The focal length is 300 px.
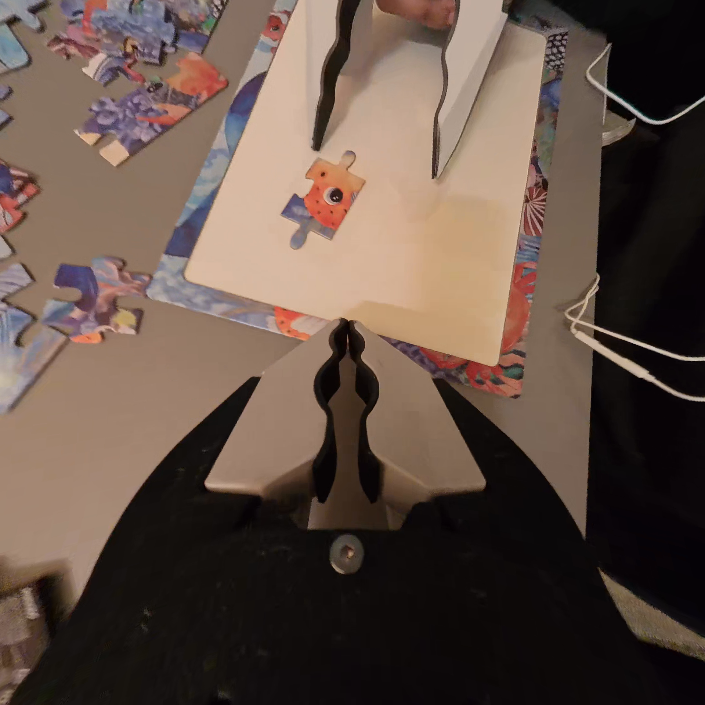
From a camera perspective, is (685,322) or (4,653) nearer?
(4,653)

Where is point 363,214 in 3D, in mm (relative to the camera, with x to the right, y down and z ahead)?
(7, -86, 184)

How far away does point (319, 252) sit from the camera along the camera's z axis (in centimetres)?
17.6

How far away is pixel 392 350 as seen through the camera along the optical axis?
0.362 feet

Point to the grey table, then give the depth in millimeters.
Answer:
(114, 400), 148 millimeters

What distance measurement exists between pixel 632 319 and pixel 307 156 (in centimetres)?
22.1

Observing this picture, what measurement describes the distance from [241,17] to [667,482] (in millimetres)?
393

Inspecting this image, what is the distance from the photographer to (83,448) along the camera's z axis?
143mm

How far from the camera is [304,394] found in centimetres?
8.9

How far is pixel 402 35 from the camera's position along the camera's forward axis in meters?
0.22

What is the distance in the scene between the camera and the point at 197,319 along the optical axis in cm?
16.1

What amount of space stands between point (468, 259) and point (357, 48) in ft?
0.55

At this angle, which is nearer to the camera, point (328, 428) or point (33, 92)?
point (328, 428)

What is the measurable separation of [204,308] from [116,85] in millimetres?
160

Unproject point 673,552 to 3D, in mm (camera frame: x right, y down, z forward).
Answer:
(182, 113, 168)

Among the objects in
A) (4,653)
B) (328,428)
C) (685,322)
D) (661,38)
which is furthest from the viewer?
(661,38)

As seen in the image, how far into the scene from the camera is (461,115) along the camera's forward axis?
15.0 cm

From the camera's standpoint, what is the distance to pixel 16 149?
6.70 inches
